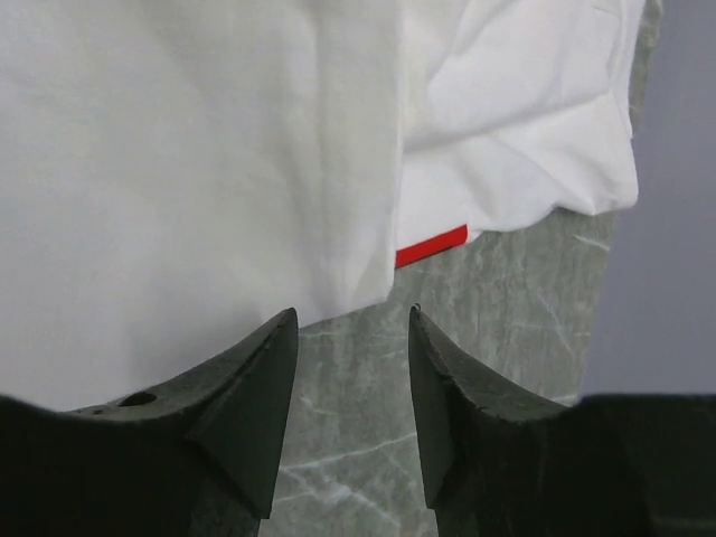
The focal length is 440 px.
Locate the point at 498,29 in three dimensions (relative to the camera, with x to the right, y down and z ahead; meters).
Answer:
(0.061, -0.109, 0.201)

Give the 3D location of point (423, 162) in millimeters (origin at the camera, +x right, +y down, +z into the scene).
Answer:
(27, -50, 212)

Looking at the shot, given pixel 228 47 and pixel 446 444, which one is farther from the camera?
pixel 228 47

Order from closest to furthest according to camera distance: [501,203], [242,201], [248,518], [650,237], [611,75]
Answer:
[248,518], [242,201], [501,203], [611,75], [650,237]

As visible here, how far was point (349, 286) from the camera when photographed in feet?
0.640

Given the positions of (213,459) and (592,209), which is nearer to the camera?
(213,459)

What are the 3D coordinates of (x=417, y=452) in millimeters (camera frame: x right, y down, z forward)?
(34, 126, 296)

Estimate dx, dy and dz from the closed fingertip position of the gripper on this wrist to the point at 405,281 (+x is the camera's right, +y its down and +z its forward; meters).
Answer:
(0.026, -0.010, 0.091)

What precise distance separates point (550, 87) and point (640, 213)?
0.180 m

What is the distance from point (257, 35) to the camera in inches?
5.45

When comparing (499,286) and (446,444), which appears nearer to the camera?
(446,444)

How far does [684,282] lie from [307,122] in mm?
325

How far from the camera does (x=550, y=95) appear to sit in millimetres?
233

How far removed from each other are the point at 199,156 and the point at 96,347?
0.259 ft

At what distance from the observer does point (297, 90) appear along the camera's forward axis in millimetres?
149

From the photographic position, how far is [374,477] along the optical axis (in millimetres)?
277

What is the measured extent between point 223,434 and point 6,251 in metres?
0.111

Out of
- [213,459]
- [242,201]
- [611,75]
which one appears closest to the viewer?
[213,459]

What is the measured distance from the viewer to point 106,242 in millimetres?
150

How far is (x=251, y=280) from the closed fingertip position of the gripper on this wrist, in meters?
0.056

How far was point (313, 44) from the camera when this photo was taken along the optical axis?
144mm

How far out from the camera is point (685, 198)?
323 millimetres

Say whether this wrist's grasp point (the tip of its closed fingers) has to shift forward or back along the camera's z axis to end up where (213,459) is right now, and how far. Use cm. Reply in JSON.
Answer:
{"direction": "back", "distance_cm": 7.8}

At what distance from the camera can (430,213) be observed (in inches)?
8.79

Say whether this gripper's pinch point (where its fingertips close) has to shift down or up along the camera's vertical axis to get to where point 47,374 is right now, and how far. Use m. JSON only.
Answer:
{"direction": "down", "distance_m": 0.019}

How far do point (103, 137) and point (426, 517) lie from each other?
326 millimetres
